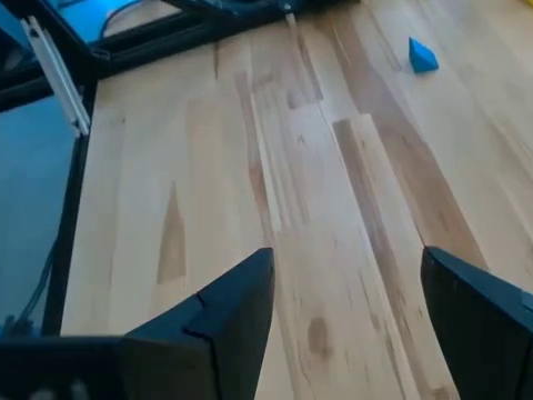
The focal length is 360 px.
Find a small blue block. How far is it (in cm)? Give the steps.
Location: (423, 59)
Opposite edges: (419, 42), (426, 72)
Size in pixels = √((426 - 419)² + (72 - 42)²) = 31 px
Physical size ≈ 3.4 cm
Distance = focal length · physical size / size in pixels = 360 · 3.4 / 31 = 39.5 cm
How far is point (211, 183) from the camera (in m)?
0.406
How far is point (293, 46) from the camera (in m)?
0.495
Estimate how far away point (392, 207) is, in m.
0.349
